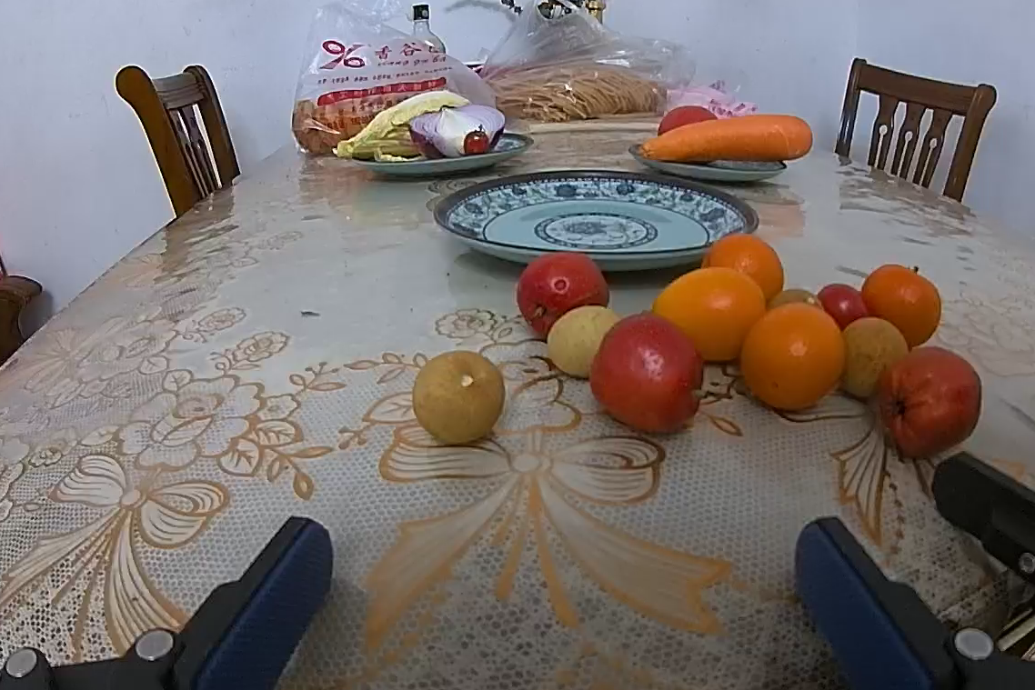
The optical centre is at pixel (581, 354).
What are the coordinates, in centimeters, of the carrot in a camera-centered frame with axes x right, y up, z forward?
(16.3, 19.9, 43.5)

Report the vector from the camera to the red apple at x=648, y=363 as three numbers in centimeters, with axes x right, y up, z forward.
(2.2, 0.1, 14.0)

